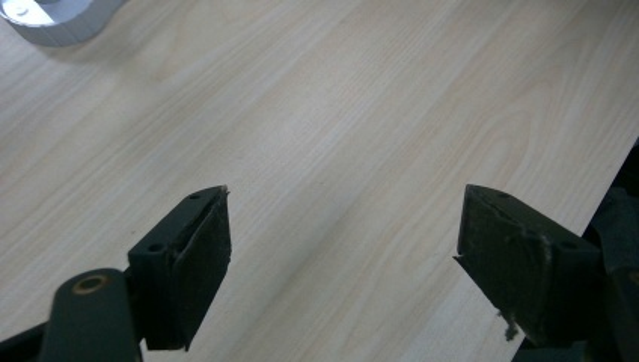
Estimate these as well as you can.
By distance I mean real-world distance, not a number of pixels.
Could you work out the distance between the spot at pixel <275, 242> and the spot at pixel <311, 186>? 3.5 centimeters
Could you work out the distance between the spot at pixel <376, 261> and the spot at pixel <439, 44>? 14.4 centimeters
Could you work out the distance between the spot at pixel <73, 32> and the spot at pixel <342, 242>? 19.8 centimeters
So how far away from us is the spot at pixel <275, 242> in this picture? 16.9 centimeters
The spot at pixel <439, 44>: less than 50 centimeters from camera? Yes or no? yes
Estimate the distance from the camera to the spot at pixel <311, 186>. 17.8 centimeters
